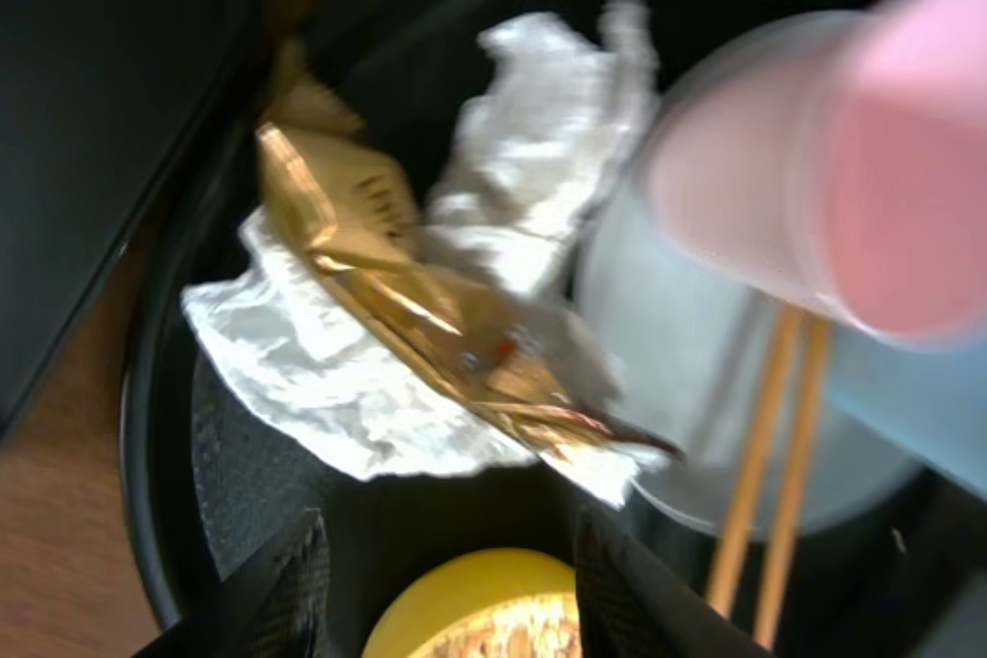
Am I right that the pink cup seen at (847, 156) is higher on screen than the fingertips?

yes

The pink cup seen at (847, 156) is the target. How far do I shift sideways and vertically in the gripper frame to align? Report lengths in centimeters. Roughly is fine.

right by 9 centimeters and up by 5 centimeters

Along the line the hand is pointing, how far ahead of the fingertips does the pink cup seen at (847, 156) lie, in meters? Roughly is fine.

0.06 meters

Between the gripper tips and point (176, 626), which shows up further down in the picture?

point (176, 626)

